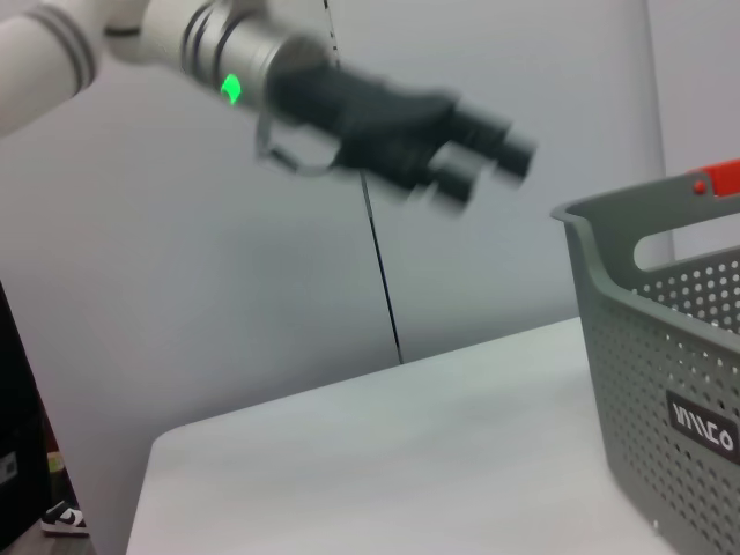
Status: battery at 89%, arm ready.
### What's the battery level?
89%

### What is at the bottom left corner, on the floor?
A black and white shoe

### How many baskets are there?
There is one basket.

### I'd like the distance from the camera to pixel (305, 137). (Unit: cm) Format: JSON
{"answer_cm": 76.9}

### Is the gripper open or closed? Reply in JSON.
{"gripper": "open"}

